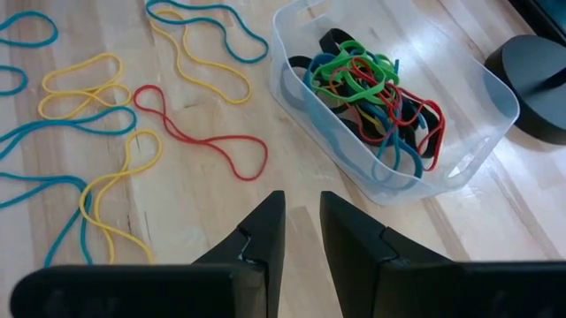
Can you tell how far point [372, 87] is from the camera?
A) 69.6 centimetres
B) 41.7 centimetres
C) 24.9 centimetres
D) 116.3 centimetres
C)
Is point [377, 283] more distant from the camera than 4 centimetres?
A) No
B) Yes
B)
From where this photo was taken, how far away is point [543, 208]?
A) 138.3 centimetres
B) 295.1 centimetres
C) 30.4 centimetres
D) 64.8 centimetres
C)
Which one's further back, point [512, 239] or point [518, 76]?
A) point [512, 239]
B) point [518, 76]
B)
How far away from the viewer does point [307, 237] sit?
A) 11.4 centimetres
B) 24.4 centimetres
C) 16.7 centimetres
B)
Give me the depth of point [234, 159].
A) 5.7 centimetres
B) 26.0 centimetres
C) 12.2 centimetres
B)
